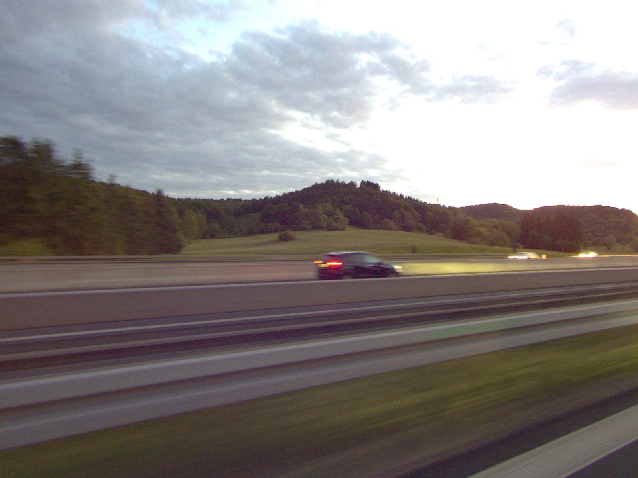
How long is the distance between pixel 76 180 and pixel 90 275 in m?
58.4

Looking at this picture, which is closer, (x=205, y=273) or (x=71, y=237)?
(x=205, y=273)

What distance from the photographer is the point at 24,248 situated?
5327cm

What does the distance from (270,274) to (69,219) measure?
56793 millimetres

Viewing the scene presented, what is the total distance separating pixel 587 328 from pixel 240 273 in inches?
625

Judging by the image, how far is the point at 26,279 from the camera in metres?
14.7

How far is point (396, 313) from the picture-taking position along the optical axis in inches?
278

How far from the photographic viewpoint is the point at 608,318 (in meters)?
5.15

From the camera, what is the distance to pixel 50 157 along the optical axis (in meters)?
63.5

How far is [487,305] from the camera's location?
8.76 meters

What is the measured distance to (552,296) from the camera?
1014 cm

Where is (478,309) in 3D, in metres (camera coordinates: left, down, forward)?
(-3.23, 1.37, 7.97)

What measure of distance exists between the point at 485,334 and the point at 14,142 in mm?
80075

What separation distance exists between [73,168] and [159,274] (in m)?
60.1

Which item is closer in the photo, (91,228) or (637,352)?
(637,352)

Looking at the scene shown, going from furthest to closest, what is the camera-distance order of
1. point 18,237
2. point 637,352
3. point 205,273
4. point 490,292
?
point 18,237
point 205,273
point 637,352
point 490,292

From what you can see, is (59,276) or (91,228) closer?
(59,276)

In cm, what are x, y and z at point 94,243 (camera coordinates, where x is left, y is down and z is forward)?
(3709, 80, 6440)

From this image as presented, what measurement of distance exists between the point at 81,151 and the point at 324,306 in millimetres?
76114

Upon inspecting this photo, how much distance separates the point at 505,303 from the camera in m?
9.13

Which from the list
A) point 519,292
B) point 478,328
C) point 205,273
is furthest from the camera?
point 205,273

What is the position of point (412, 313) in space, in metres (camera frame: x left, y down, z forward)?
(-1.74, 1.33, 7.27)

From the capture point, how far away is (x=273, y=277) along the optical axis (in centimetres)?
1998
